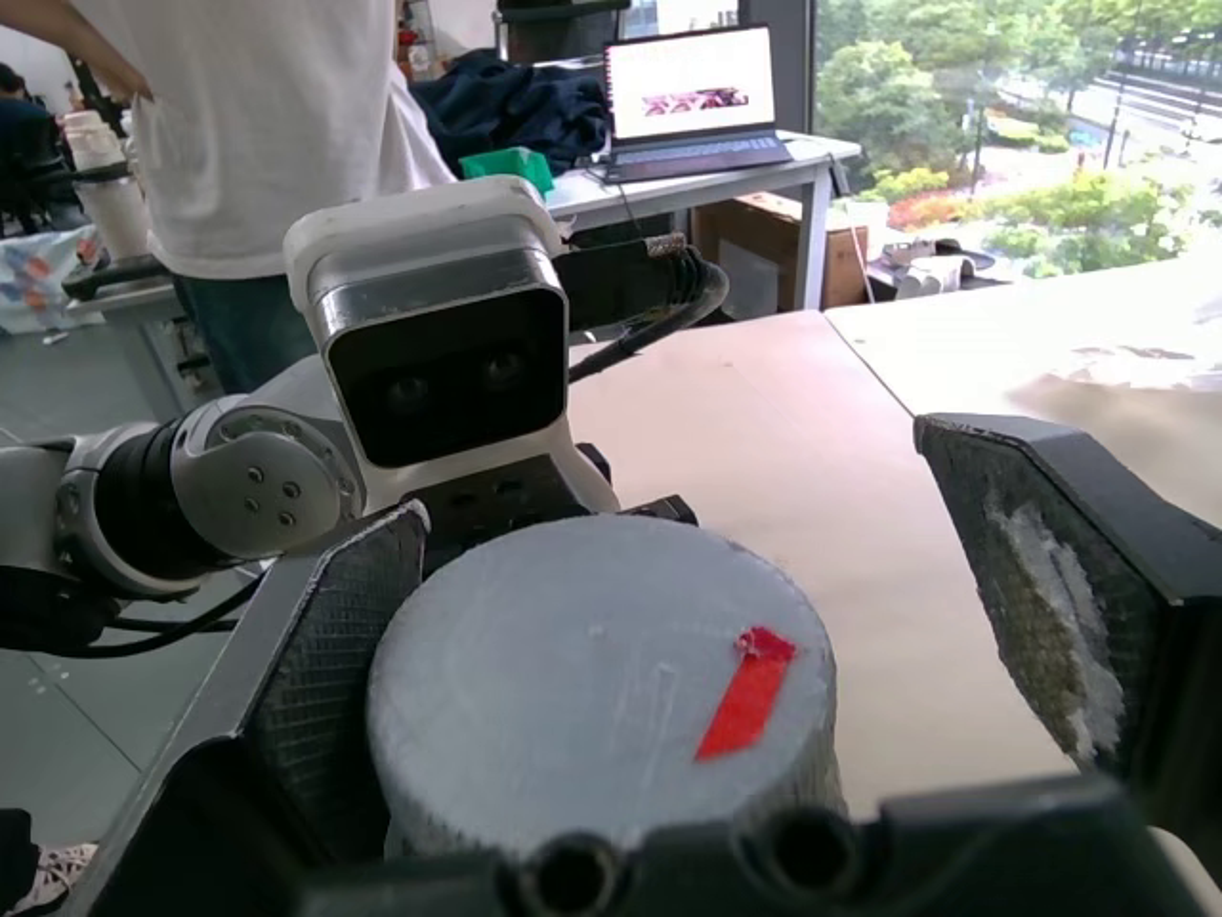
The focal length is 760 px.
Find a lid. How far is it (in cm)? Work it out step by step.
Pixel: (602, 669)
Opposite edges: (368, 714), (831, 648)
Apparent size = √((831 - 368)² + (714 - 648)²) = 468 px
Actual size ≈ 4.5 cm
Depth = focal length × actual size / apparent size = 760 × 4.5 / 468 = 7.3 cm
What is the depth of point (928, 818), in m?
0.043
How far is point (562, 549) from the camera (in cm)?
8.8
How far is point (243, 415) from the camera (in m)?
0.236
